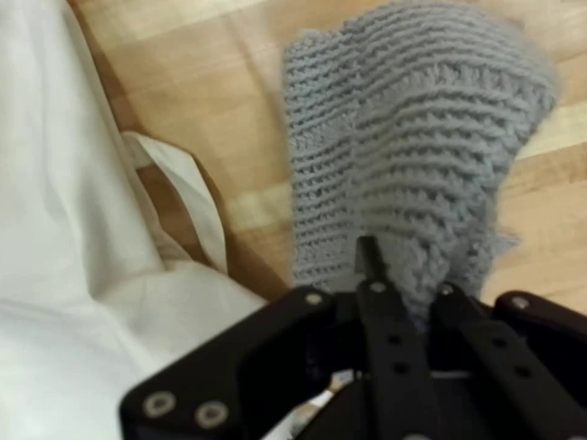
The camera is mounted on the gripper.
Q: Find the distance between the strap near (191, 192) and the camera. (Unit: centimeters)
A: Approximately 29 cm
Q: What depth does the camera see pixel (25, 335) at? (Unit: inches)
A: Approximately 13 in
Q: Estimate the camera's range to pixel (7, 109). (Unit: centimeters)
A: Approximately 27 cm
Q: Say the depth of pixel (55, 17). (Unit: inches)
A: Approximately 9 in
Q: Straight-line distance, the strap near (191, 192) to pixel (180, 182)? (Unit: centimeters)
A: Approximately 1 cm
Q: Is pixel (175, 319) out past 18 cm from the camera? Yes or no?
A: Yes
